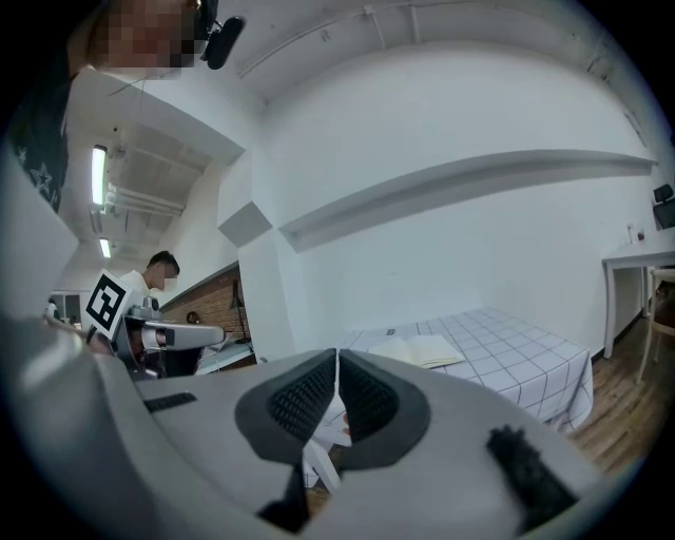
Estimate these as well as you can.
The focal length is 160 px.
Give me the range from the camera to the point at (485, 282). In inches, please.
Maybe 25.5in.
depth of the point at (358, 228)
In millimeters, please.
It's 920mm away.
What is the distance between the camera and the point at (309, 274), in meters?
Estimated at 1.035m.
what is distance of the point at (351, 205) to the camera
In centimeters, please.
It's 89.3cm away.
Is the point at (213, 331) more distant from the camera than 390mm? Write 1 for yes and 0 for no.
0
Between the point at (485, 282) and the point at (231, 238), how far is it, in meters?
About 1.615m, straight-line.
